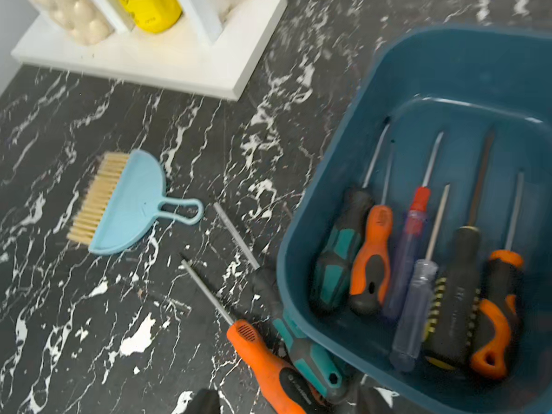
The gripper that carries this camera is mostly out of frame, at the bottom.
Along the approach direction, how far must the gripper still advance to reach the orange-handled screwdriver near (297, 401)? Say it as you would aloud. seventy-seven millimetres
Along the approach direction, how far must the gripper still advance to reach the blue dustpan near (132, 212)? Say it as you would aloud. two hundred fifty-five millimetres
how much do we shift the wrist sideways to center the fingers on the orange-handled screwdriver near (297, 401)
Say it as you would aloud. right five millimetres
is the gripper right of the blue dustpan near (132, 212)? yep
